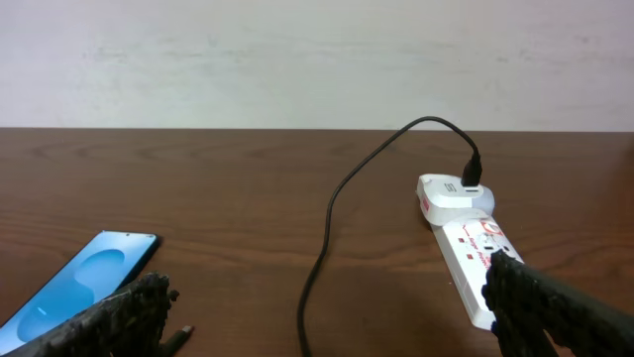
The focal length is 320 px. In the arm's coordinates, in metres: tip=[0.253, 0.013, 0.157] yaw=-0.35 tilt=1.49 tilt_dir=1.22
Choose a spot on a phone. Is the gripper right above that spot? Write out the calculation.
Phone: pixel (106, 264)
Where the gripper would land: below the picture
Error right in the picture: about -0.206 m
Error up in the picture: about 0.168 m
Picture right, in the arm's axes = (cos(yaw), sin(yaw)) = (cos(-0.35), sin(-0.35)) = (0.939, -0.343)
Picture up, in the arm's axes = (-sin(yaw), cos(yaw)) = (0.343, 0.939)
Move = error right * picture right + error up * picture up = -0.206 * (0.939, -0.343) + 0.168 * (0.343, 0.939) = (-0.136, 0.228) m
Goal = tip + move = (0.253, 0.013) + (-0.136, 0.228) = (0.117, 0.241) m
Length of the move = sqrt((-0.136)^2 + 0.228^2) = 0.265 m
Lined up (within 0.02 m)? 0.265 >= 0.02, so no
